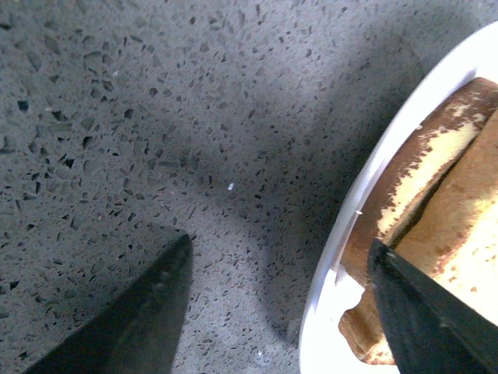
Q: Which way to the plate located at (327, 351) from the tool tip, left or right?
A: right
